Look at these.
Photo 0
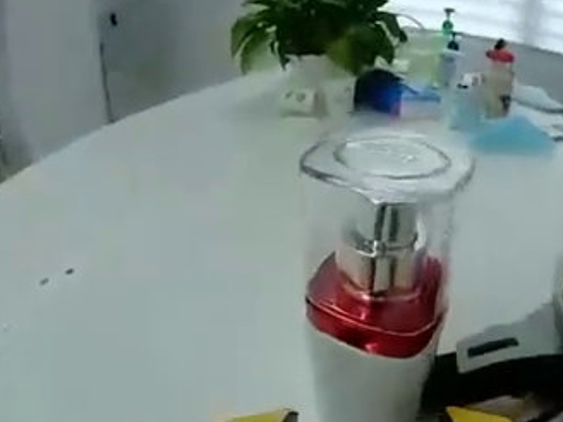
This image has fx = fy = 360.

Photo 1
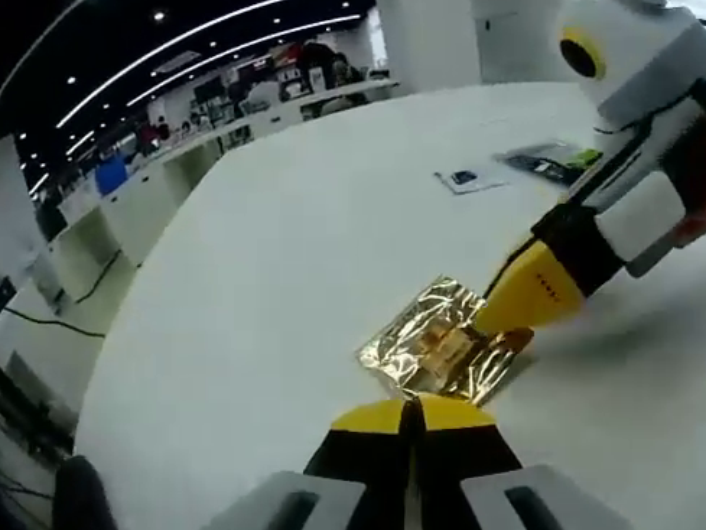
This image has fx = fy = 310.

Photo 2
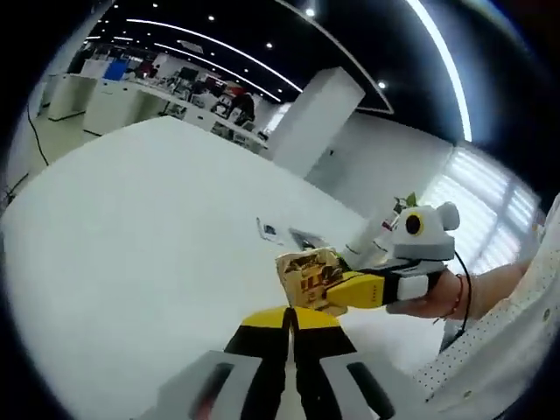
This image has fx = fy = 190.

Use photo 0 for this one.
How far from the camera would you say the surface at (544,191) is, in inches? ~15.7 inches
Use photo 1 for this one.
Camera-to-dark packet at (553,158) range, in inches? ~10.8 inches
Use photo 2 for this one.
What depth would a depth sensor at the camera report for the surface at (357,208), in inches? ~110.7 inches
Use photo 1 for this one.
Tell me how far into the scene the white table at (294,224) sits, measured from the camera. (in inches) ~11.4 inches
